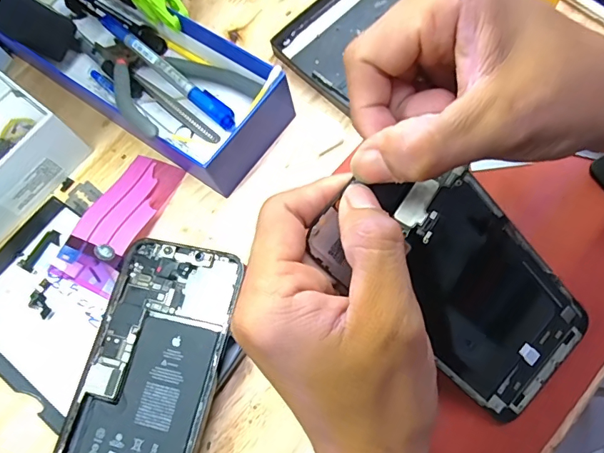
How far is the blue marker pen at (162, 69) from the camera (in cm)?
32.4
